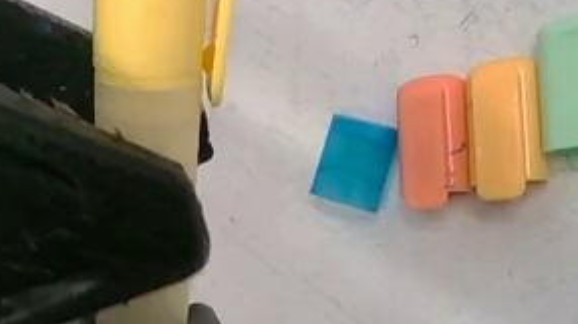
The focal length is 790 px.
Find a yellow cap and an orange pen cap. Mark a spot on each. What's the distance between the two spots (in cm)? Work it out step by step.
Yellow cap: at (508, 157), depth: about 24.1 cm
Orange pen cap: at (431, 101), depth: about 25.7 cm
Offset across the image: about 2.7 cm
Depth offset = 25.7 - 24.1 = 1.6 cm
Total distance = sqrt(offset across the image^2 + depth offset^2) = sqrt(2.7^2 + 1.6^2) = 3.1 cm
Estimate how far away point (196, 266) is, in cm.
9.3
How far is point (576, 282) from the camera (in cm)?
24.4
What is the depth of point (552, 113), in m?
0.23
